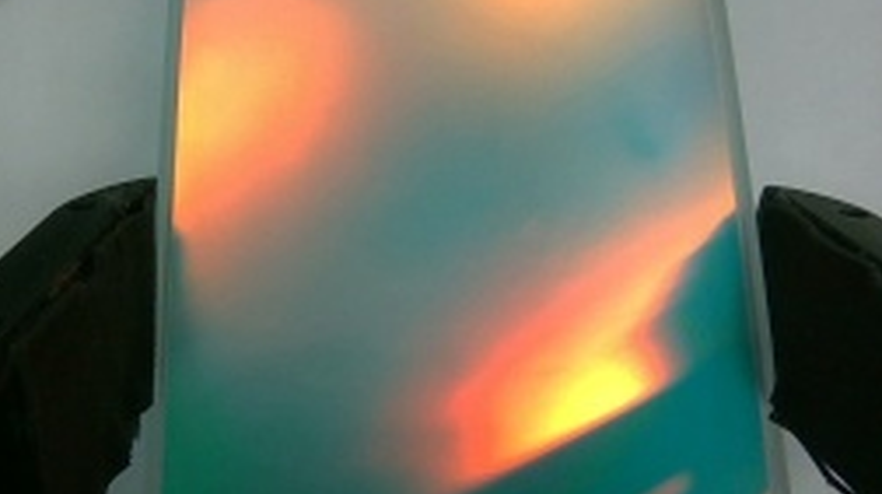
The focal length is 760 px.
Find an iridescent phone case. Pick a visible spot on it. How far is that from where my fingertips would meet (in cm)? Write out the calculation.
Where the fingertips would meet: at (454, 248), depth ≈ 11.2 cm
Iridescent phone case: at (470, 439), depth ≈ 7.7 cm
Ahead = object depth - fingertip depth = 7.7 - 11.2 = -3.5 cm
Right of the fingertips ≈ -0.2 cm
Down from the fingertips ≈ 1.7 cm
Straight-line distance = √(ahead² + right² + down²) = √((-3.5)² + (-0.2)² + 1.7²) = 3.9 cm
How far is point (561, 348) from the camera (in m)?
0.080
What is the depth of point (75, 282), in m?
0.071
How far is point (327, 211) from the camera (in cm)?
8.2
